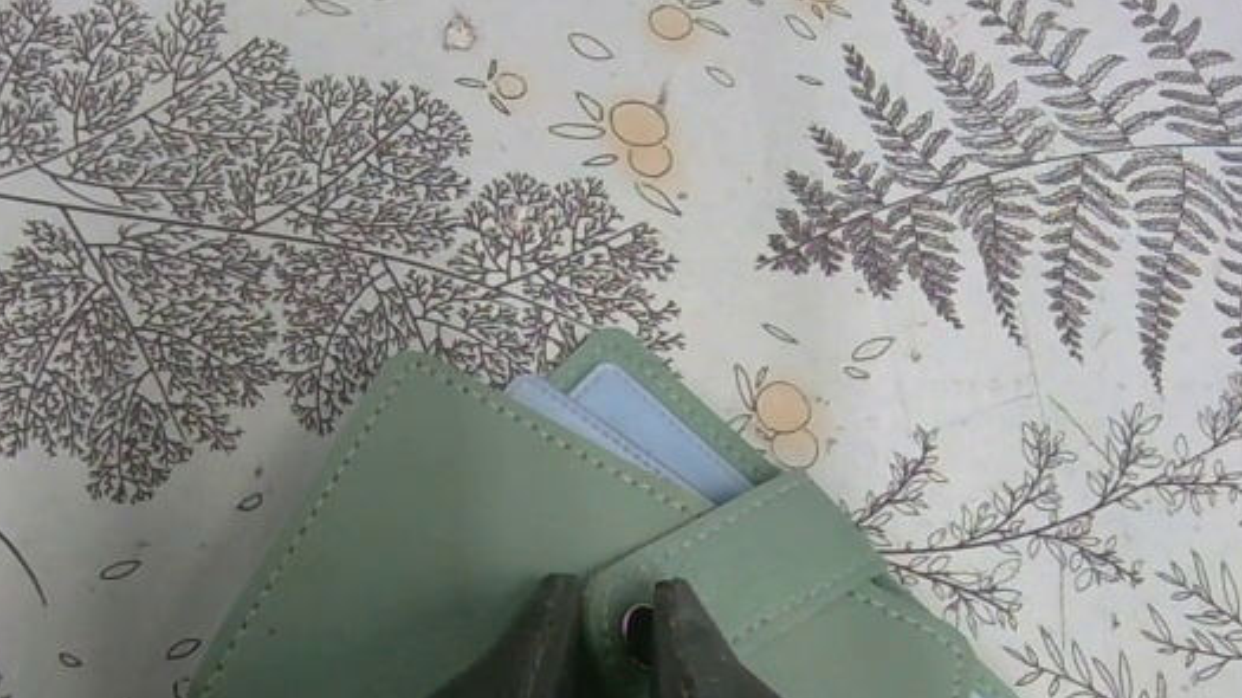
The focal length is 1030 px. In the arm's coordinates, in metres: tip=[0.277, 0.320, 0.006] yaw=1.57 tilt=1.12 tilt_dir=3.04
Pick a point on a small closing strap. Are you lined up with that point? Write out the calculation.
Small closing strap: pixel (777, 552)
Spot straight below the gripper: (610, 608)
Offset right in the picture ~ 0.027 m
Offset up in the picture ~ 0.010 m
Picture right, in the arm's axes = (cos(yaw), sin(yaw)) = (cos(1.57), sin(1.57)) = (0.001, 1.000)
Picture up, in the arm's axes = (-sin(yaw), cos(yaw)) = (-1.000, 0.001)
Move = offset right * picture right + offset up * picture up = 0.027 * (0.001, 1.000) + 0.010 * (-1.000, 0.001) = (-0.010, 0.027) m
Target = tip + move = (0.277, 0.320) + (-0.010, 0.027) = (0.267, 0.347) m
Distance to move = sqrt((-0.010)**2 + 0.027**2) = 0.029 m
Lined up (within 0.02 m)? 0.029 >= 0.02, so no
